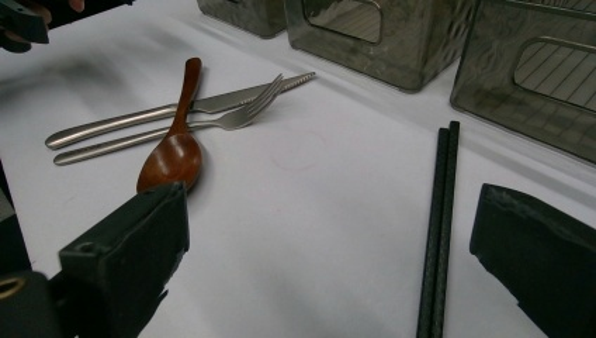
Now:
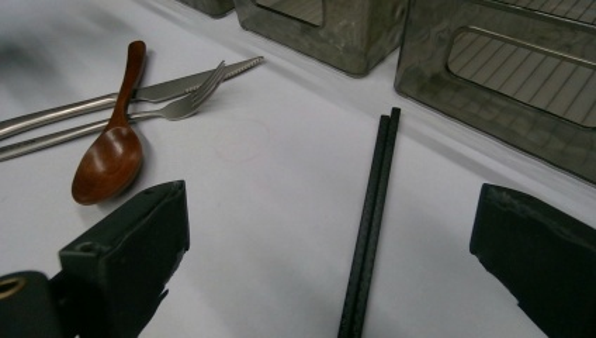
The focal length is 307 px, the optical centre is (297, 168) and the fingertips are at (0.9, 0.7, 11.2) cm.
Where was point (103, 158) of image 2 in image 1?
[165, 162]
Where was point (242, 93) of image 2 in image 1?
[296, 106]
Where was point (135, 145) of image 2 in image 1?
[196, 151]
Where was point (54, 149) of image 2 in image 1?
[118, 154]
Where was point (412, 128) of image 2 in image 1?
[473, 142]
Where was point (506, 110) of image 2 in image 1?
[577, 121]
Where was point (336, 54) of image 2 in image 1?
[389, 70]
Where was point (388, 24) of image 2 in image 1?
[444, 41]
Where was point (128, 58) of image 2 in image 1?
[185, 73]
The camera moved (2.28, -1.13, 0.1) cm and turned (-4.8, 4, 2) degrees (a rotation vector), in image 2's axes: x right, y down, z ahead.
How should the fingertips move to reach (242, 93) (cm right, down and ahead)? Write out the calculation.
Match in image 1: (296, 106)
Lens distortion: small
Without the rotation = (296, 106) rotated by (4.8, -4, -2) degrees = (272, 79)
Parallax in x = 272 - 242 = 30 px
Pixels from centre = 272 - 297 = -25 px
Depth = (focal length × move right - pixels from centre × move ahead) / parallax = (307 × 2.28 - (-25) × 0.1) / 30 = (699.96 - (-2.5)) / 30 = 702.46 / 30 = 23.4 cm
Right of the camera = (x - centre x) × depth / focal length = (242 - 297) × 23.4 / 307 = -4.2 cm
Down from the camera = (y - centre y) × depth / focal length = (93 - 168) × 23.4 / 307 = -5.7 cm
Offset = (right, down, depth) - fingertips = (-4.2, -5.7, 23.4) - (0.9, 0.7, 11.2) = (-5.1, -6.4, 12.2) cm
Would the fingertips close on that exact spot? no
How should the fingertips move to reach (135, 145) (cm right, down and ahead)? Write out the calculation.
Match in image 1: (196, 151)
Lens distortion: small
Without the rotation = (196, 151) rotated by (4.8, -4, -2) degrees = (170, 128)
Parallax in x = 170 - 135 = 35 px
Pixels from centre = 170 - 297 = -127 px
Depth = (focal length × move right - pixels from centre × move ahead) / parallax = (307 × 2.28 - (-127) × 0.1) / 35 = (699.96 - (-12.7)) / 35 = 712.66 / 35 = 20.4 cm
Right of the camera ≈ -10.9 cm
Down from the camera ≈ -1.6 cm
Offset = (right, down, depth) - fingertips = (-10.9, -1.6, 20.4) - (0.9, 0.7, 11.2) = (-11.8, -2.3, 9.2) cm
Would the fingertips close on that exact spot? no
